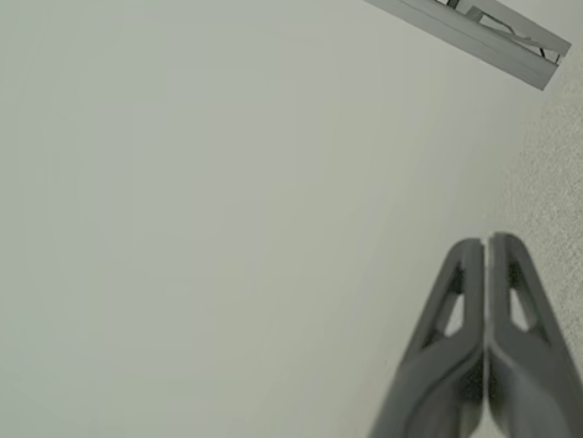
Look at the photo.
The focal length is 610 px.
[INFO] 3D dist the spot at pixel 301,422 to the spot at pixel 430,226: 42.7 centimeters.
[INFO] est. distance the spot at pixel 306,253 to the spot at pixel 546,169: 55.3 centimeters.
[INFO] measured depth of the spot at pixel 382,201: 79.6 centimeters.
[INFO] the spot at pixel 277,201 ↔ the spot at pixel 388,317 distance: 23.3 centimeters.
